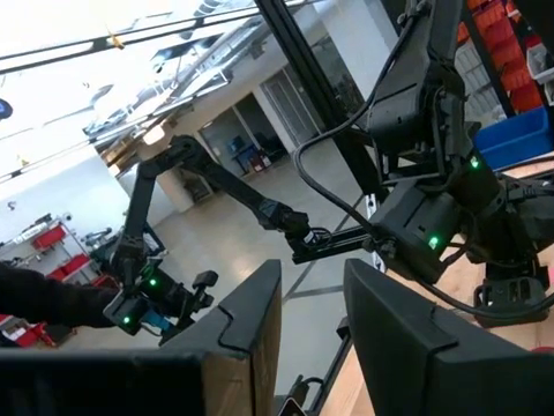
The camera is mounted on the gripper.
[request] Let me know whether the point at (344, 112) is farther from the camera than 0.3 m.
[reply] yes
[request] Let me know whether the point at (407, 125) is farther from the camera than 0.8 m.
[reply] no
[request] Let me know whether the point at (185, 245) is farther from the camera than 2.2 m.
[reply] yes
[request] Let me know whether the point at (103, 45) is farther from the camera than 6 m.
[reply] no
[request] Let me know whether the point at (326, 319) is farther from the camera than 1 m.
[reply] yes
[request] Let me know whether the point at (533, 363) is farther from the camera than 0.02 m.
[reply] yes
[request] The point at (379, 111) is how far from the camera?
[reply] about 0.350 m
